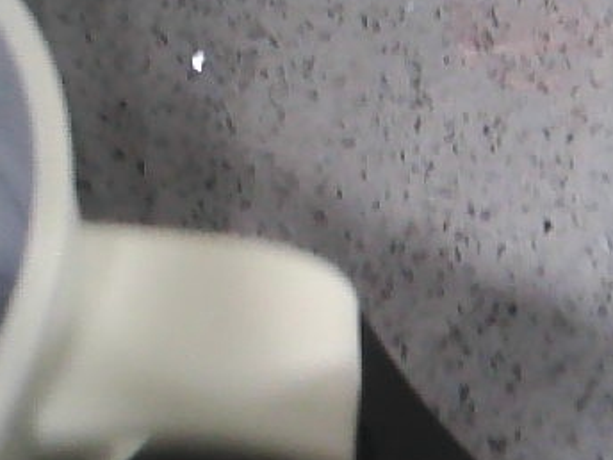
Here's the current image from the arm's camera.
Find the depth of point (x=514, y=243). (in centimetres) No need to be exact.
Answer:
Its depth is about 18 cm.
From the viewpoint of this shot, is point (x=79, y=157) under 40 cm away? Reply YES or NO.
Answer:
YES
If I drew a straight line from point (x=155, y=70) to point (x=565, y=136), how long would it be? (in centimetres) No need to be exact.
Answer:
It comes to 9 cm.
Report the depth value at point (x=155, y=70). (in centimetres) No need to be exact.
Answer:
I'd say 19 cm.
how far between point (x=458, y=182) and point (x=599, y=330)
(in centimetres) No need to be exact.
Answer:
Roughly 4 cm.
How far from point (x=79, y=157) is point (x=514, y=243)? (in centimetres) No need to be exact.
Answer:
It comes to 9 cm.
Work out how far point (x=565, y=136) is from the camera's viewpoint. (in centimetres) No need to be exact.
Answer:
About 20 cm.
